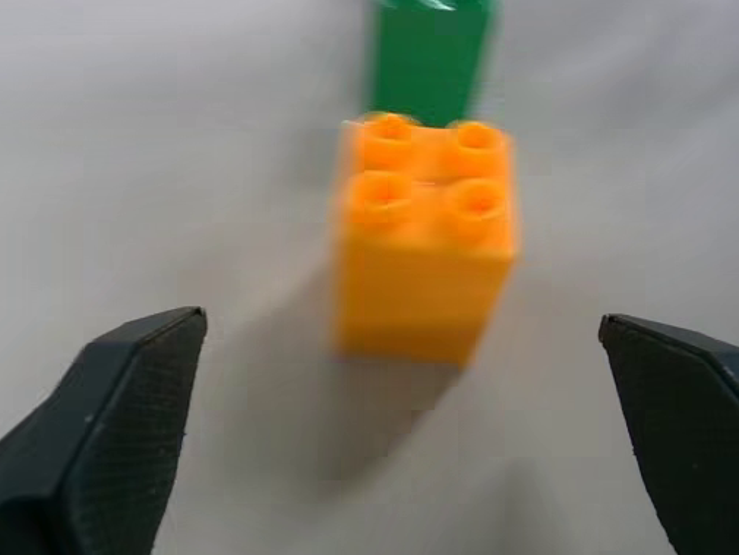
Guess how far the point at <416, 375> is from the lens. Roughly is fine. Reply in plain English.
Depth: 0.13 metres.
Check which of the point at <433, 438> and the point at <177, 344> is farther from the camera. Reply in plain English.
Looks like the point at <433, 438>.
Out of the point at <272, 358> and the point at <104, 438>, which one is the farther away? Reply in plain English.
Farther: the point at <272, 358>
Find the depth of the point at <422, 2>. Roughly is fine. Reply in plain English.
0.16 metres.
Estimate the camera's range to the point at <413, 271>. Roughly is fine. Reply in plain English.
Somewhere near 0.11 metres.
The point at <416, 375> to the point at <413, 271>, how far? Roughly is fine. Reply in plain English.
Roughly 0.03 metres in a straight line.
